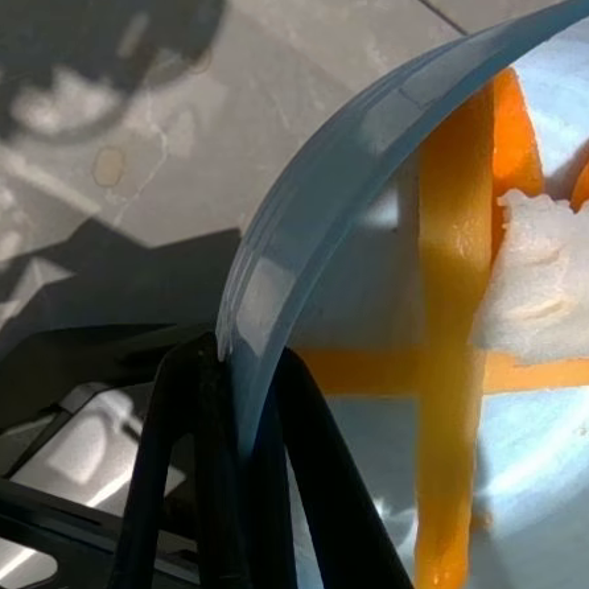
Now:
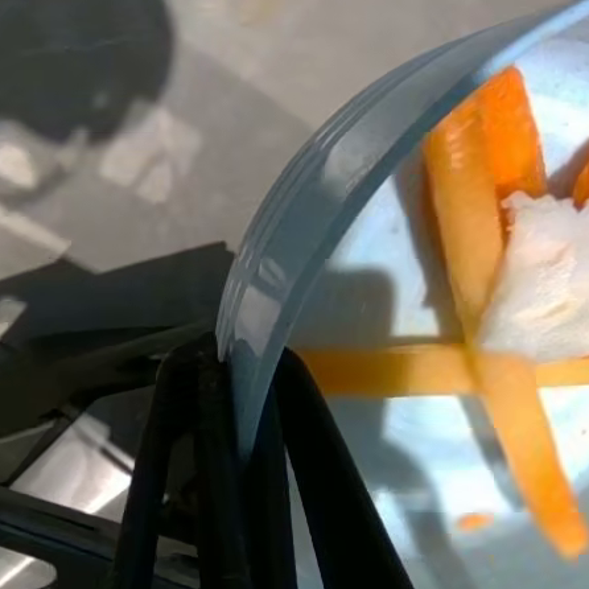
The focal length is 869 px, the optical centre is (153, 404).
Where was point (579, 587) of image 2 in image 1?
moved
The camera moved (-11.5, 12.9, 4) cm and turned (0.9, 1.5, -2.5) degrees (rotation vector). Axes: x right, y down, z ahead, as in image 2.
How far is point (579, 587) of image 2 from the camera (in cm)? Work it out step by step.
Match in image 1: it moved, so can't triangulate
Depth ≈ 12.9 cm
